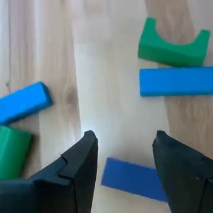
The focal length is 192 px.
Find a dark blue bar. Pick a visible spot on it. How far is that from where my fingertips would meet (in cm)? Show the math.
Where the fingertips would meet: pixel (124, 141), depth: about 11.0 cm
Dark blue bar: pixel (132, 177), depth: about 16.9 cm
Forward = object depth - fingertip depth = 16.9 - 11.0 = 5.9 cm
Right of the fingertips: about 1.3 cm
Down from the fingertips: about 4.2 cm
Straight-line distance = sqrt(forward^2 + right^2 + down^2) = sqrt(5.9^2 + 1.3^2 + 4.2^2) = 7.4 cm
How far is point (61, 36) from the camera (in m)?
0.219
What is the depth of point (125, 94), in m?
0.198
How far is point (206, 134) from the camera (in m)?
0.182
